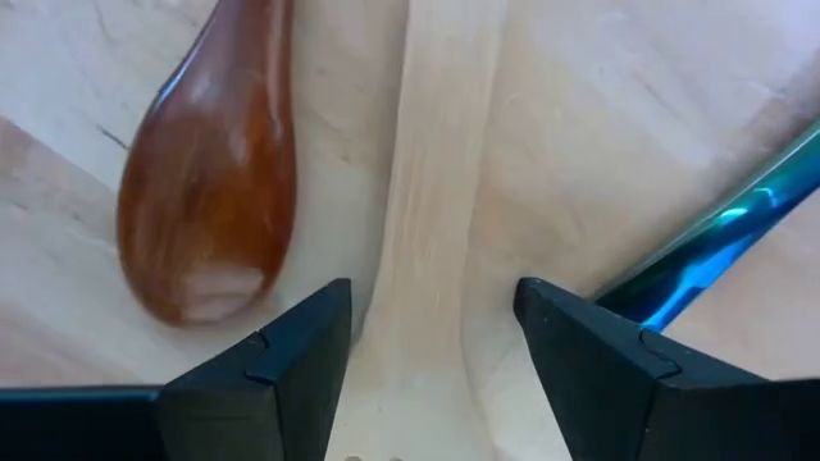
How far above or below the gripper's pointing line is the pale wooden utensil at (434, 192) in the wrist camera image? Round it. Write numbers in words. Up by three centimetres
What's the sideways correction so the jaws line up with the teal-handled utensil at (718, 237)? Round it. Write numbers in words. Right by six centimetres
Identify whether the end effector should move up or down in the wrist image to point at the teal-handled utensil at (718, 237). Up
